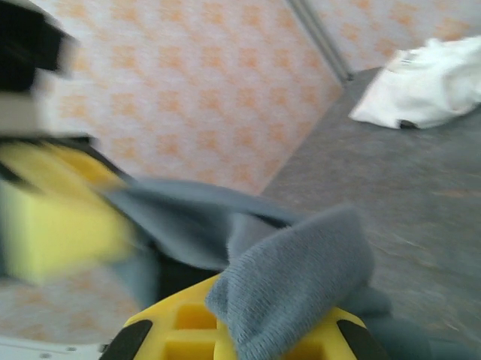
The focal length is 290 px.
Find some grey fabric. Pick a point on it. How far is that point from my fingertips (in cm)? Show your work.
Where the fingertips would meet: at (244, 287), depth ≈ 9.3 cm
Grey fabric: at (274, 292), depth ≈ 6.1 cm
Forward = object depth - fingertip depth = 6.1 - 9.3 = -3.2 cm
Right of the fingertips ≈ 0.6 cm
Down from the fingertips ≈ -1.1 cm
Total distance = √(forward² + right² + down²) = √((-3.2)² + 0.6² + (-1.1)²) = 3.4 cm
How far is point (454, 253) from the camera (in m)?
0.323
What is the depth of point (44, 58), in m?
0.138
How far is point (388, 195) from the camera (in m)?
0.435
